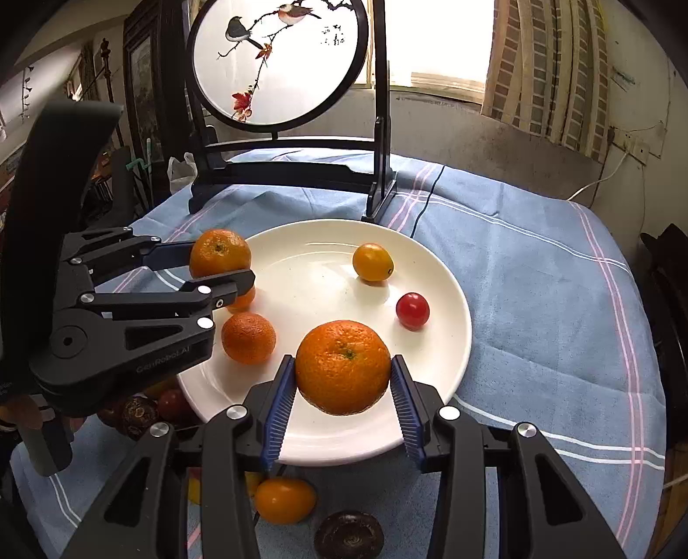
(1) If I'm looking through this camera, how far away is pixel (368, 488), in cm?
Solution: ~13.9 cm
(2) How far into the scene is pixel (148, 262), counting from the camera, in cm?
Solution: ~13.9 cm
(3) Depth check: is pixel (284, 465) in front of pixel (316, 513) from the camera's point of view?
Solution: No
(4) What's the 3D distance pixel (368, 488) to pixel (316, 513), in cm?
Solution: ~3.9 cm
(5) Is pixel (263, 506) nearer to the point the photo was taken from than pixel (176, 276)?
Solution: Yes
